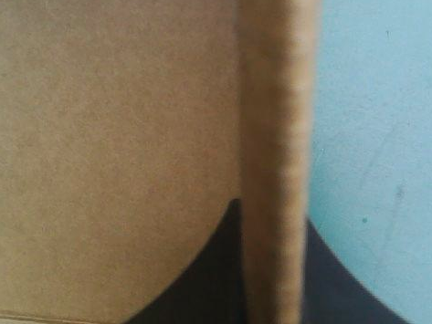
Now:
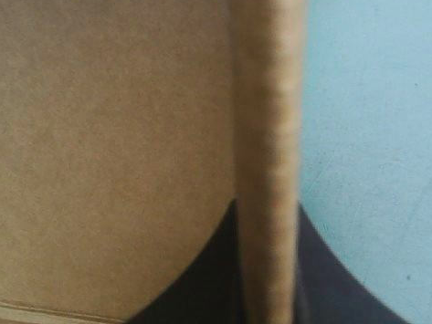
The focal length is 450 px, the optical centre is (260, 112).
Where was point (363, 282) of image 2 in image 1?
[321, 224]
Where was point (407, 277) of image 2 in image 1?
[363, 221]
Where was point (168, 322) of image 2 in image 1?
on the gripper
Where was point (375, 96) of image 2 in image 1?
[345, 43]
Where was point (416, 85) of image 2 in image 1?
[387, 32]
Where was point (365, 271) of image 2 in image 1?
[324, 213]
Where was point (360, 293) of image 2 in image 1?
on the gripper
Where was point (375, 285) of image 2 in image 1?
[332, 226]
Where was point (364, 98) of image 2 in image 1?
[334, 45]
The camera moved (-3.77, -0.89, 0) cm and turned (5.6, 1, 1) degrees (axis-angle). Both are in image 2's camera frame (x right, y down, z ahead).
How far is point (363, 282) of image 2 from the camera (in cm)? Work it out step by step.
Match in image 1: (321, 224)
Lens distortion: small
Without the rotation = (321, 224) rotated by (-5.6, -1, -1) degrees = (317, 271)
Disparity in x = 317 - 363 = -46 px
Pixels from centre = 317 - 260 = 57 px
Depth = (focal length * move right - pixels from centre * move ahead) / disparity = (450 * (-3.77) - 57 * 0) / (-46) = (-1696.5 - 0) / (-46) = -1696.5 / (-46) = 36.9 cm
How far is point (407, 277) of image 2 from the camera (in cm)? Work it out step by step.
Match in image 1: (363, 221)
Lens distortion: small
Without the rotation = (363, 221) rotated by (-5.6, -1, -1) degrees = (360, 266)
Disparity in x = 360 - 407 = -47 px
Pixels from centre = 360 - 260 = 100 px
Depth = (focal length * move right - pixels from centre * move ahead) / disparity = (450 * (-3.77) - 100 * 0) / (-47) = (-1696.5 - 0) / (-47) = -1696.5 / (-47) = 36.1 cm
